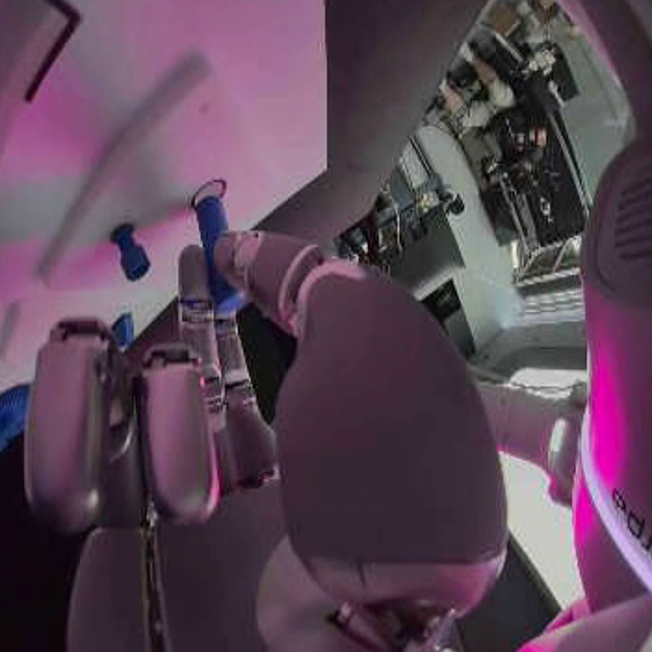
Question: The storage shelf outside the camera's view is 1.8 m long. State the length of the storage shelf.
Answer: 1.8 m

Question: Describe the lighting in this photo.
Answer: The scene is lit unevenly, with a strong pink-magenta tint across the left side and lower right.

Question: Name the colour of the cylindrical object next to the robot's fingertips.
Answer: Blue

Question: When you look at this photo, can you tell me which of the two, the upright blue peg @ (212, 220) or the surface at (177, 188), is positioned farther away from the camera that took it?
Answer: The upright blue peg @ (212, 220)

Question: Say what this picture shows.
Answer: A robotic hand with jointed fingers is beside a blue cylindrical object at a pale surface, with a cluttered room in the background.

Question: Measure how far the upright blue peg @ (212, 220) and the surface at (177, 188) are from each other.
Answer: 25 millimeters

